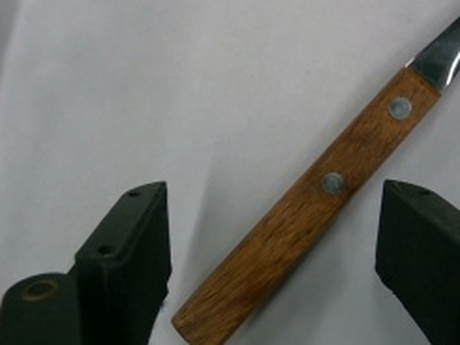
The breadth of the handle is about 1.4 centimeters.
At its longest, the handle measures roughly 9.8 centimeters.
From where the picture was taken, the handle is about 11.2 centimeters away.
